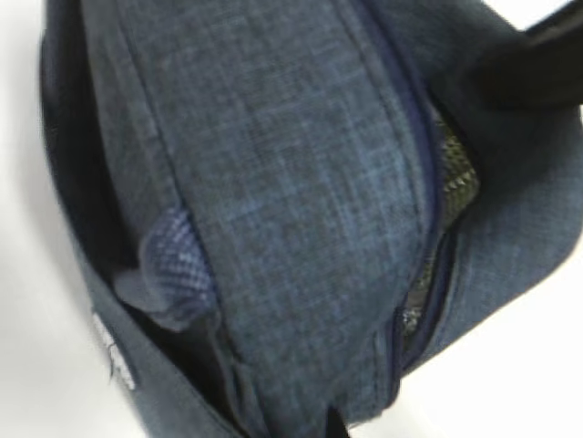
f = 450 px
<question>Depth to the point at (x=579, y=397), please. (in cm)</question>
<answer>Roughly 34.8 centimeters.</answer>
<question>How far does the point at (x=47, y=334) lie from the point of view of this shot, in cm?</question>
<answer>Roughly 23.5 centimeters.</answer>
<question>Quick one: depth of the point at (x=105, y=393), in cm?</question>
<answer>Roughly 23.4 centimeters.</answer>
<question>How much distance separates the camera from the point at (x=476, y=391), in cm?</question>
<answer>Roughly 31.7 centimeters.</answer>
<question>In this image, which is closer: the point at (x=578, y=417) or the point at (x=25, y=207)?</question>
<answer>The point at (x=25, y=207).</answer>
